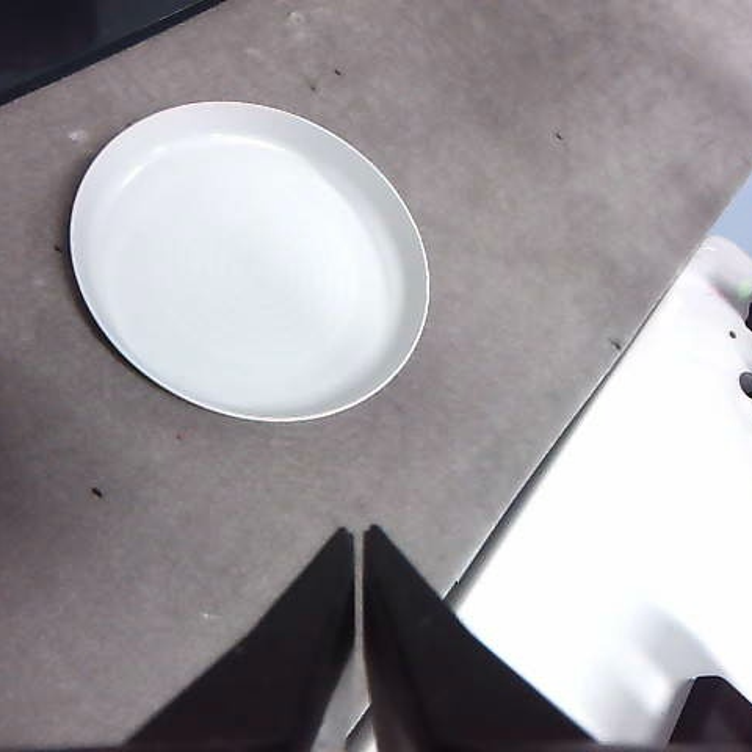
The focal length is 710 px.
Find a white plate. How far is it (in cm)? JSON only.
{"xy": [251, 267], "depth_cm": 38.2}
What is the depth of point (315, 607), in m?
0.093
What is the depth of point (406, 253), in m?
0.413
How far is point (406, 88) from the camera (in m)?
0.479
